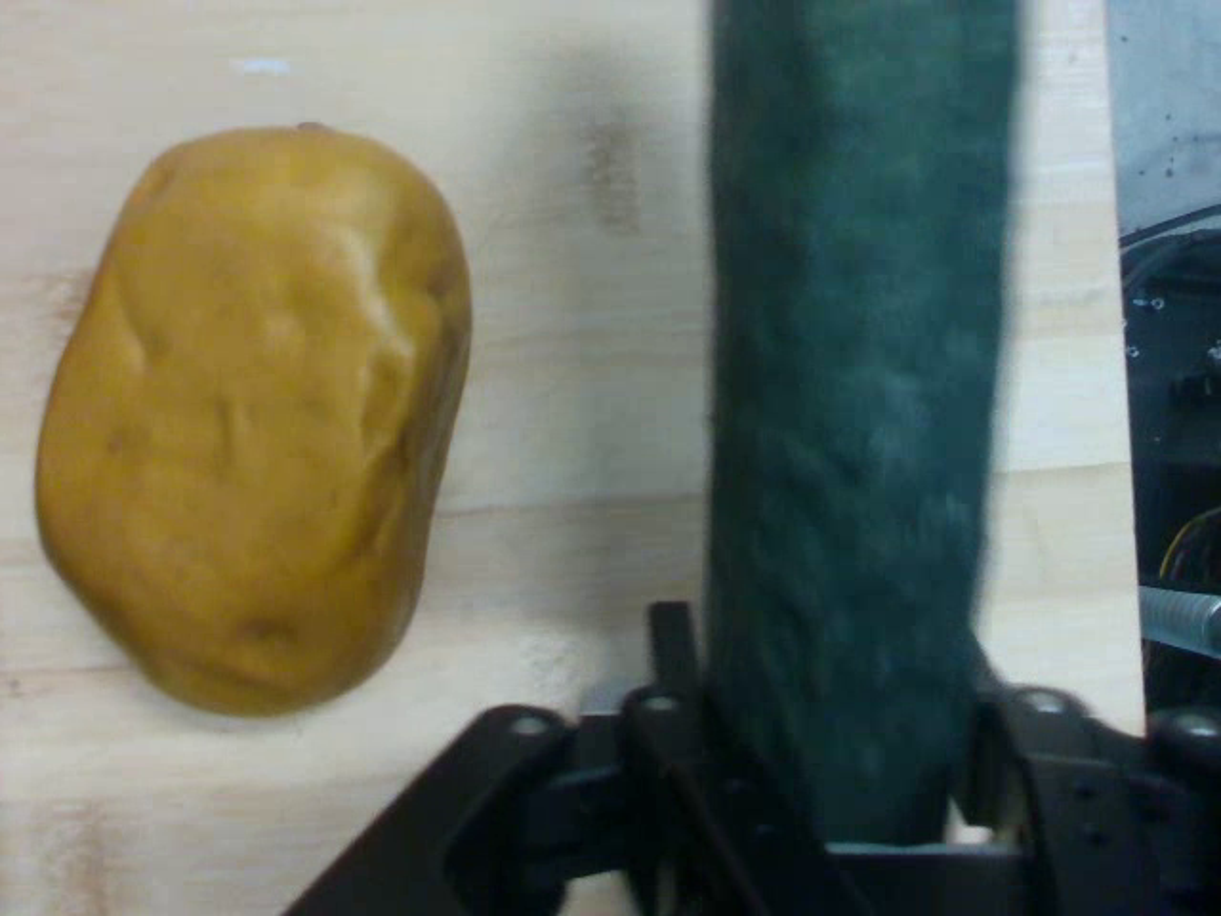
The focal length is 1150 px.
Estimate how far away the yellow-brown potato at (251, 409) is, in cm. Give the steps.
True size ~ 9.1 cm
Edges: (188, 702), (313, 126)
Size in pixels = sqrt((313 - 188)**2 + (702 - 126)**2) = 589 px
Depth = focal length * true size / size in pixels = 1150 * 9.1 / 589 = 17.8 cm
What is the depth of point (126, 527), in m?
0.168
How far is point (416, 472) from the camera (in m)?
0.182
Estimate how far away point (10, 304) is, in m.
0.212
